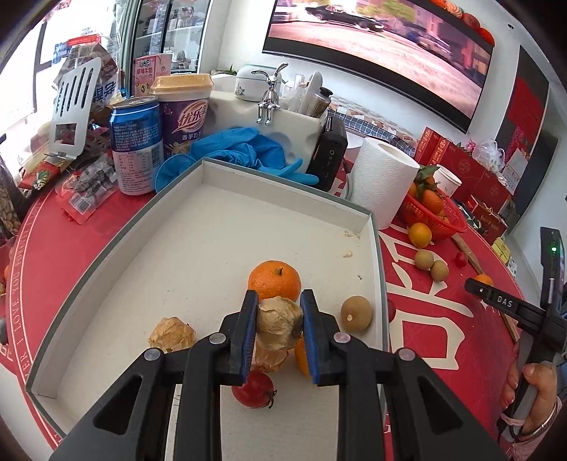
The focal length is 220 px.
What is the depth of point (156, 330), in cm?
10.4
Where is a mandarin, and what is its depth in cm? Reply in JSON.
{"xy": [275, 280], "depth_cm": 14.1}
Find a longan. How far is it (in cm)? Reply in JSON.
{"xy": [356, 313], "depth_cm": 14.6}
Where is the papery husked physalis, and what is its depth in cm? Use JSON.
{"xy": [279, 320], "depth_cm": 9.6}
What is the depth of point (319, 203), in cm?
23.8
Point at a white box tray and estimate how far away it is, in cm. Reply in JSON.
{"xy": [212, 198], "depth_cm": 23.6}
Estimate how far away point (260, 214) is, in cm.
23.4
